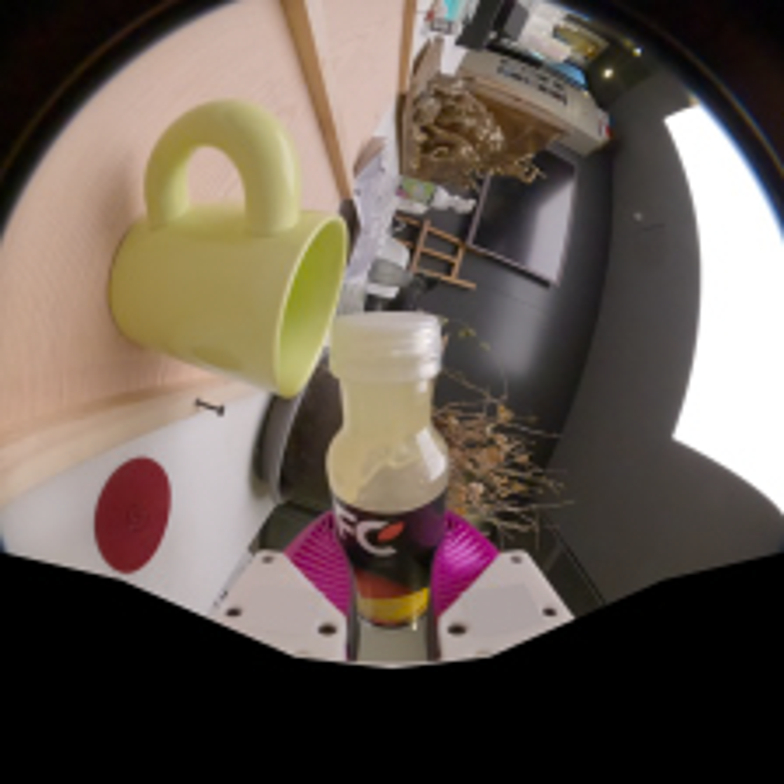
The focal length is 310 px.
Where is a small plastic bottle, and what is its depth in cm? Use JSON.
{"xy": [386, 467], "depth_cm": 9.3}
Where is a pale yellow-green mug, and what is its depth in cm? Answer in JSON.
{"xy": [250, 292], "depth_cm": 8.2}
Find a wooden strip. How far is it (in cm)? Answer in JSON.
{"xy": [145, 414], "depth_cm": 12.0}
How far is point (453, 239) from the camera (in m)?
2.28
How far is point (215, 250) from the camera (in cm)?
8.0
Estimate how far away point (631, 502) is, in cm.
153.5
